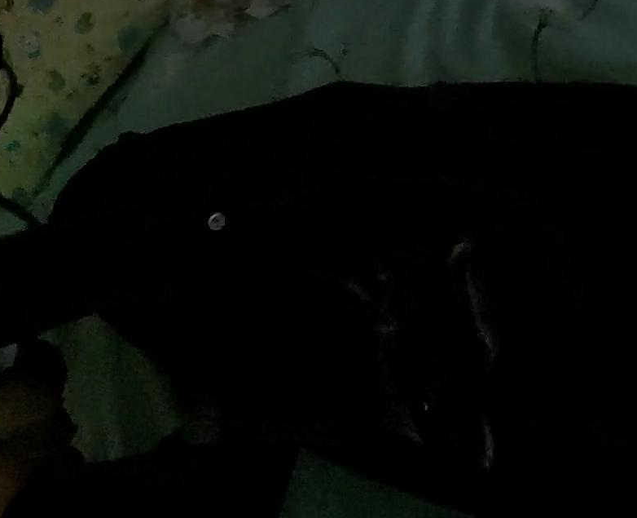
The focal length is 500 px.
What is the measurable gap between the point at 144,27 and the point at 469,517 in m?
0.59

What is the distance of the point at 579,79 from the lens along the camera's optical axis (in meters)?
0.17

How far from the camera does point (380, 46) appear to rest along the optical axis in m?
0.28

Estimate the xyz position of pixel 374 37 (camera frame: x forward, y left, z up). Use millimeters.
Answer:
(285, -30, 135)

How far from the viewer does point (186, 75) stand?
1.546 ft

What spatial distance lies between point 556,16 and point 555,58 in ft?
0.10

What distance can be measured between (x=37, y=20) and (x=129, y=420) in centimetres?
48.3

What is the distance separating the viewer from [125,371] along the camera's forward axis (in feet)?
0.92

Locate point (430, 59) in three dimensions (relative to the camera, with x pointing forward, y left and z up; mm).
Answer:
(240, -55, 102)

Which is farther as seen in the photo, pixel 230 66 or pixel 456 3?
pixel 230 66

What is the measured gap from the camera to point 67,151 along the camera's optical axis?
56.9cm

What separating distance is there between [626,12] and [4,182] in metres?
0.61

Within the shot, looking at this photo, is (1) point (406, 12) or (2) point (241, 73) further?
(2) point (241, 73)

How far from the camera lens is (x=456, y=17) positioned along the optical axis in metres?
0.24

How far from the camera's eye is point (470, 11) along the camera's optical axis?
23.6 centimetres

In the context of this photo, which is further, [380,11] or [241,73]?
[241,73]

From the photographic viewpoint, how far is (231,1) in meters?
0.46

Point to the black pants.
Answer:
(595, 289)
